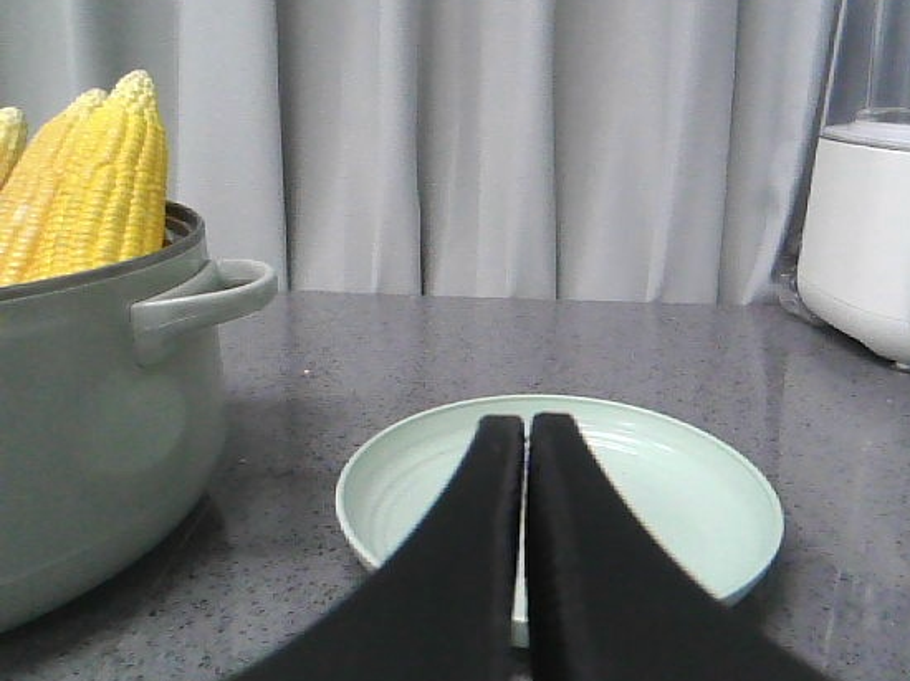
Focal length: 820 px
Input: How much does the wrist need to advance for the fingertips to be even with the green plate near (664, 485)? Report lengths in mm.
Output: Looks like 248 mm.
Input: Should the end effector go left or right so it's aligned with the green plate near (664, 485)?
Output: The answer is right.
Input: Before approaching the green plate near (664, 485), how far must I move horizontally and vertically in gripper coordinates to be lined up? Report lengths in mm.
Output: The gripper should go 70 mm to the right and 181 mm down.
